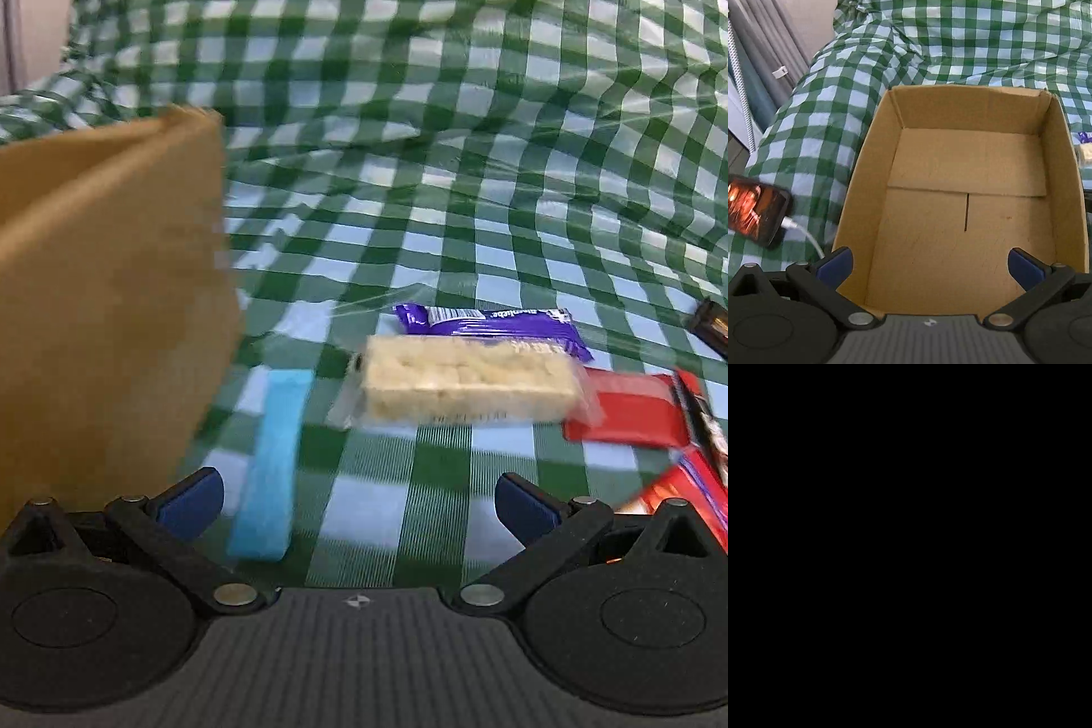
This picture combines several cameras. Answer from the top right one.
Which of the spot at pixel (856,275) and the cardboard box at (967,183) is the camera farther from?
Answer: The cardboard box at (967,183)
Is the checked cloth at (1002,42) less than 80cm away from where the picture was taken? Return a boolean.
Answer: True
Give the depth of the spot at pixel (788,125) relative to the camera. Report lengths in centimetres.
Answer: 33.2cm
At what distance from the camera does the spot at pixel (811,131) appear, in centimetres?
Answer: 32.4cm
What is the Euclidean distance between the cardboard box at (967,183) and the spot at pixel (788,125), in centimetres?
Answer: 29.9cm
